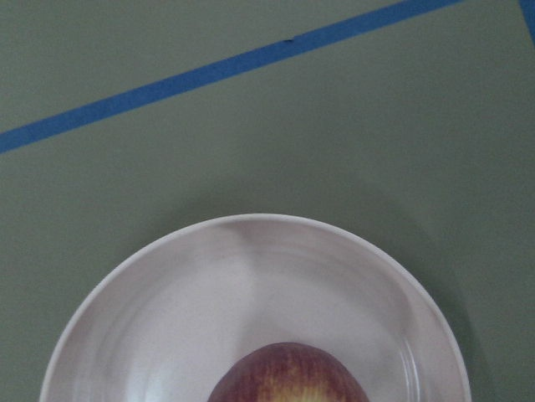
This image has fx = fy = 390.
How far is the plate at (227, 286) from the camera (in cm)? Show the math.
Physical size ~ 16.4 cm
Edges: (78, 307), (437, 307)
Size in the image = 437 - 78 = 359 px
Depth = focal length * physical size / size in the image = 390 * 16.4 / 359 = 17.8 cm
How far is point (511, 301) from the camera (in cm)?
20.9
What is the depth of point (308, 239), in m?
0.186
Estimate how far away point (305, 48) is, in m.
0.206
